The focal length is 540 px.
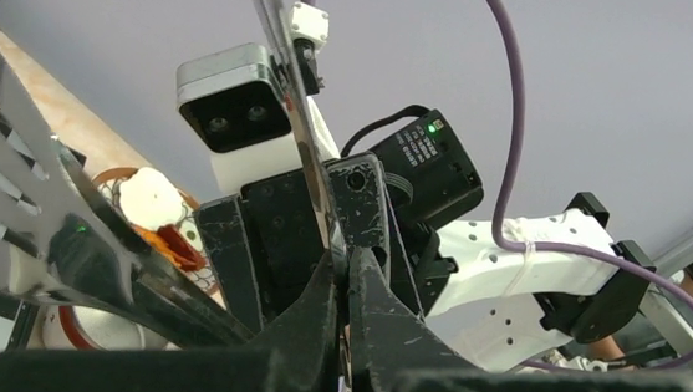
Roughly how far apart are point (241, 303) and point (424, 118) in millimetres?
159

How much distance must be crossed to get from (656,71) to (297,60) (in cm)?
69.7

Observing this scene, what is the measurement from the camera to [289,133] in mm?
251

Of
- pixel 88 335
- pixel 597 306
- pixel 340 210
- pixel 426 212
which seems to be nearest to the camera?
pixel 340 210

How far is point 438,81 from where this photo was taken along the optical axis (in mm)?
783

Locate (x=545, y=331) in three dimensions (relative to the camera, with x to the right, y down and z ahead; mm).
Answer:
(194, 132, 524)

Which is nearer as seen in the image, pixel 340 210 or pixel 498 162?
pixel 340 210

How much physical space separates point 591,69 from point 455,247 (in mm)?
490

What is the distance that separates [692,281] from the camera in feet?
3.147

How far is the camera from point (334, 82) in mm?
799

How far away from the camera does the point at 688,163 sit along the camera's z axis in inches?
31.35

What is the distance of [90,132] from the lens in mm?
747

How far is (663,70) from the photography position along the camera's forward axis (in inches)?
29.40

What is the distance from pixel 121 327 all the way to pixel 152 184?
0.709ft

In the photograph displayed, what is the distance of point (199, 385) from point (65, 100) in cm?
82.3

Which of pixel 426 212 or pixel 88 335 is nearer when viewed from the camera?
pixel 426 212

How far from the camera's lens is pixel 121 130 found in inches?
34.13

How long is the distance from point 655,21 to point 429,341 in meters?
0.800

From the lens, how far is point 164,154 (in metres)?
0.880

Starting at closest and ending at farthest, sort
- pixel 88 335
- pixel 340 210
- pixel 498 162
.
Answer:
pixel 340 210
pixel 88 335
pixel 498 162

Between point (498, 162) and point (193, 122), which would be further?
point (498, 162)

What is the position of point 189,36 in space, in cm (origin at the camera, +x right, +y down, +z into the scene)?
(-23.3, -23.7, 79.6)

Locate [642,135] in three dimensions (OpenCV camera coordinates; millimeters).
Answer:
(437, -90, 786)
